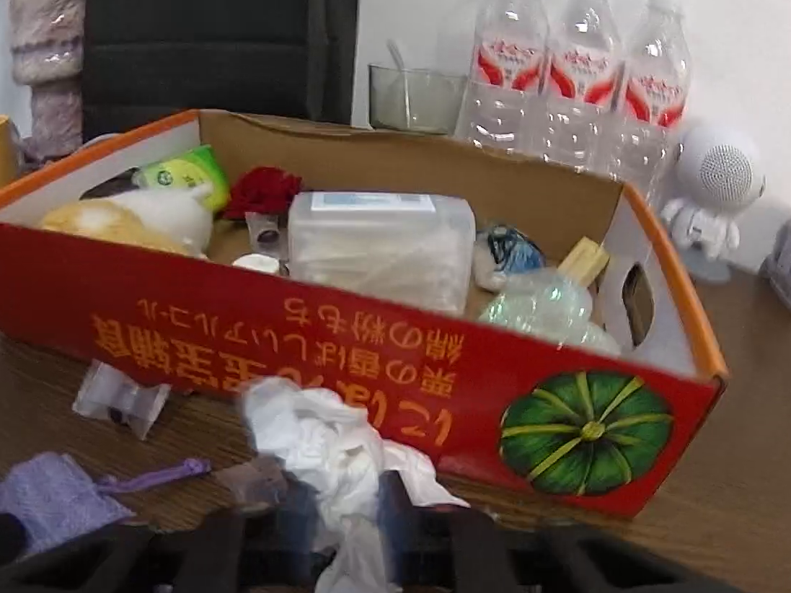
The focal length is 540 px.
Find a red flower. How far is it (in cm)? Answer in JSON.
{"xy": [265, 190], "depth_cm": 35.6}
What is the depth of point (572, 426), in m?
0.169
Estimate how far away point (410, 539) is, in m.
0.091
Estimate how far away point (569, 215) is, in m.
0.341
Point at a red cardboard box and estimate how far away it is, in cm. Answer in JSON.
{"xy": [502, 408], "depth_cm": 17.4}
